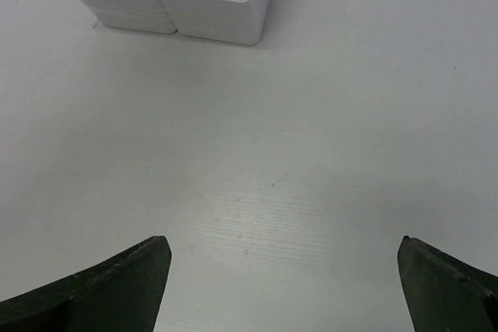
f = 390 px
1. Please say whether the box seen at (211, 3) lies to the right of the robot's hand. (Y/N)
N
2. Is the box seen at (211, 3) beyond where the jaws end up after a 0.22 m advance along their pointing direction? (Y/N)
Y
